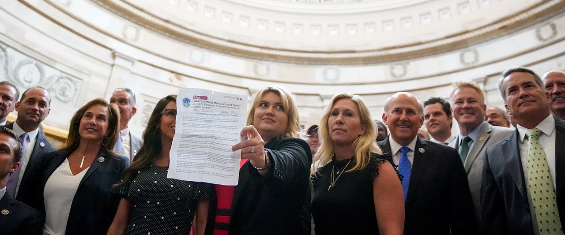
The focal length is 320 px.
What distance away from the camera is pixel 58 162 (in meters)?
3.14

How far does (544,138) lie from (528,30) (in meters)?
10.3

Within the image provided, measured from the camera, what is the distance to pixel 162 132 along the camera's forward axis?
2.93 metres

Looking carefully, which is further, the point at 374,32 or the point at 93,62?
the point at 374,32

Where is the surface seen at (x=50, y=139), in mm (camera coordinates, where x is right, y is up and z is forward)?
(-5332, -507, 7422)

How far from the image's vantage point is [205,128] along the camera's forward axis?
2.00m

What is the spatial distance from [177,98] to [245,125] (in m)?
0.46

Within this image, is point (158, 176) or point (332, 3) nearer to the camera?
point (158, 176)

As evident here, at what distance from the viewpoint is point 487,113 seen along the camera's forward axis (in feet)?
18.6

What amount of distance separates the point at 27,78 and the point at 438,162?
10209 millimetres

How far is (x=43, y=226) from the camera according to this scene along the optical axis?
2.81m

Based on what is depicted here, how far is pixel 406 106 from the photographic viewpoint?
131 inches

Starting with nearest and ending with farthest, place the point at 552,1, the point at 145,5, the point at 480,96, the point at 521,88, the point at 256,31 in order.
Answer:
the point at 521,88
the point at 480,96
the point at 552,1
the point at 145,5
the point at 256,31

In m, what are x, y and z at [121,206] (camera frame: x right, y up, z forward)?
(-1.37, -0.76, 2.74)

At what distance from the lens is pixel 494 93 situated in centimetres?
1080

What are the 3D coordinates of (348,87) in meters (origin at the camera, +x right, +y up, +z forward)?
(2.72, 1.26, 13.32)

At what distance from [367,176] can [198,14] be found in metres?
13.2

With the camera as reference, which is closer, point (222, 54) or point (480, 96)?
point (480, 96)

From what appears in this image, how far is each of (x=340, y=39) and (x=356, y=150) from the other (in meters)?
13.1

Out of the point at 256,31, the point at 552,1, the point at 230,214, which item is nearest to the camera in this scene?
the point at 230,214

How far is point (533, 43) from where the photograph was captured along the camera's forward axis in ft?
34.4

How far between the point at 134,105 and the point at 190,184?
3579mm

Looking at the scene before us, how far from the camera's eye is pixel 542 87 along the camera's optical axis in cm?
314
